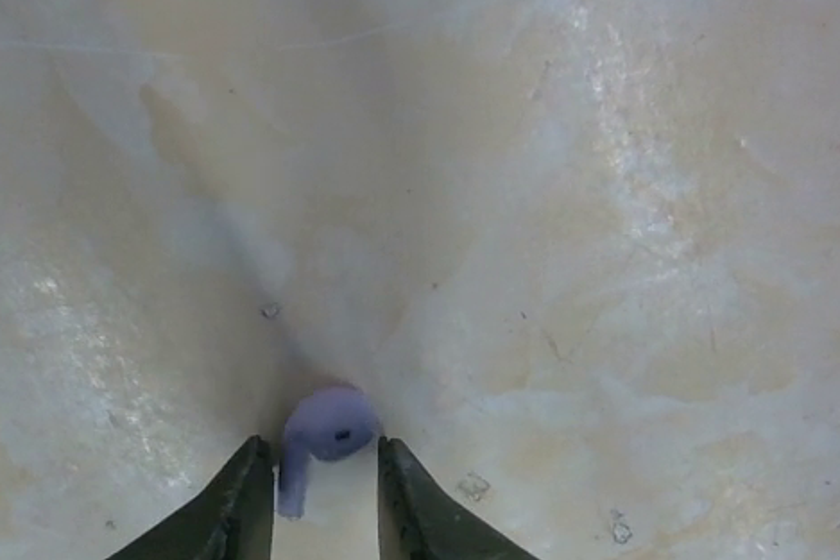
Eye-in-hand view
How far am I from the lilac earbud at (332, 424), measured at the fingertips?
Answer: 9 millimeters
